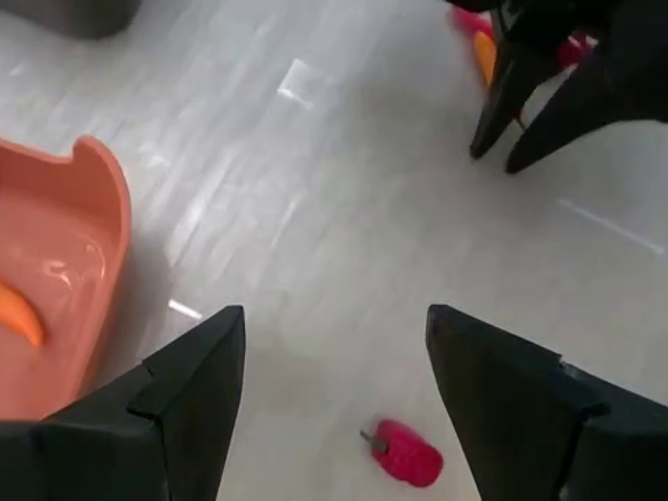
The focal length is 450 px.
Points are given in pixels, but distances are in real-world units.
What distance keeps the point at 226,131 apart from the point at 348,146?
0.068m

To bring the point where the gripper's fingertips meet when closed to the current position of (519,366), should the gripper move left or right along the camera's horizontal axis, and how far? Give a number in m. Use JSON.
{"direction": "right", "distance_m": 0.029}

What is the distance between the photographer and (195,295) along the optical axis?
0.710ft

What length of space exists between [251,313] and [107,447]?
0.587ft

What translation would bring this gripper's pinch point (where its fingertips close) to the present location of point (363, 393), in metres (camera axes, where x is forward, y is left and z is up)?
(0.119, -0.014, -0.052)

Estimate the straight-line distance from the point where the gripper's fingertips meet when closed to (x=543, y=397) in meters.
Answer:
0.052

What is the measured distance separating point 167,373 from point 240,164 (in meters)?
0.180

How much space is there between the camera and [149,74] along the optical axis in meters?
0.232

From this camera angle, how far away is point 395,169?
0.258 metres

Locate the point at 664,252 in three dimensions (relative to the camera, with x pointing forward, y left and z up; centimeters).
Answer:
(29.4, -20.3, -0.1)

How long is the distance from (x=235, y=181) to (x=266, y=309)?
0.069m

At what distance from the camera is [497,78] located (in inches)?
9.11

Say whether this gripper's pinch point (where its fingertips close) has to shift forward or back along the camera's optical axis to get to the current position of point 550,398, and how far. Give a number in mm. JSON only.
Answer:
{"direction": "back", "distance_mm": 44}

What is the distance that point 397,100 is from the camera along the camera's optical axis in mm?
267

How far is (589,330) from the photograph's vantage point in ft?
0.884

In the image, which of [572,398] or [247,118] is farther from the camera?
[247,118]

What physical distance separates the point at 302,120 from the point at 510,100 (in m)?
0.108

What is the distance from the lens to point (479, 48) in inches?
11.09

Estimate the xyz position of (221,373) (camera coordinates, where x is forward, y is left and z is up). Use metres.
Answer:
(0.083, 0.021, -0.023)

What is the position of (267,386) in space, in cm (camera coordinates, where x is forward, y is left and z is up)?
(21.7, 3.3, -6.6)

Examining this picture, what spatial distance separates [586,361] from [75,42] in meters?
0.329

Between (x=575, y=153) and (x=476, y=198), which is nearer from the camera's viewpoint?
(x=476, y=198)

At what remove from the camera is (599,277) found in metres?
0.278

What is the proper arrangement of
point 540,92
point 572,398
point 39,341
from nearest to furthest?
1. point 572,398
2. point 39,341
3. point 540,92

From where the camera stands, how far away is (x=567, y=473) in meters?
0.063

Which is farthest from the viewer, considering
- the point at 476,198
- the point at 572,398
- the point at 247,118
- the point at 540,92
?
the point at 540,92

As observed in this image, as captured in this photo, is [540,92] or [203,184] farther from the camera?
[540,92]
